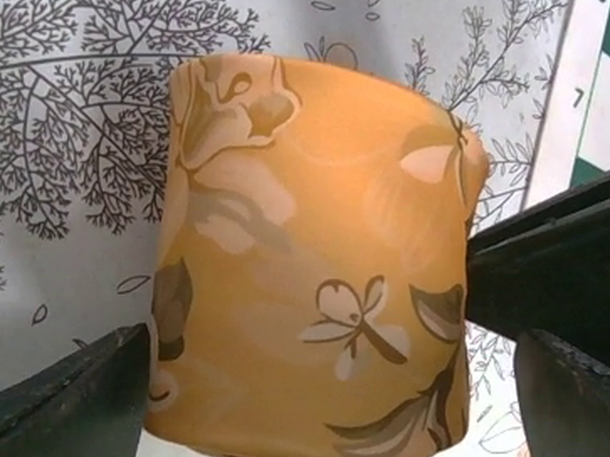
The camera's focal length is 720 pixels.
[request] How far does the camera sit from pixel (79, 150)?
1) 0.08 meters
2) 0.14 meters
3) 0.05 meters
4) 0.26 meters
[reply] 2
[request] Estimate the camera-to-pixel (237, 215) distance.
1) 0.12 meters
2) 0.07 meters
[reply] 1
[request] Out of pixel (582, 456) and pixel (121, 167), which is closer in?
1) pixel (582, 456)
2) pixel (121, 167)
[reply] 1
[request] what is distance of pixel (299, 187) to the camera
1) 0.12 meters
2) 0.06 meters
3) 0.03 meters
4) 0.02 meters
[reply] 1
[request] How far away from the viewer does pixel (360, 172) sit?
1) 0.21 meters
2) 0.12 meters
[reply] 2
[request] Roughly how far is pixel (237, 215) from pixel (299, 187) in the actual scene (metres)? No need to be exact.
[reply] 0.01 meters.
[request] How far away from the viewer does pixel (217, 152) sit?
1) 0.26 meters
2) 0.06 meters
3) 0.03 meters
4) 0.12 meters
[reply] 4
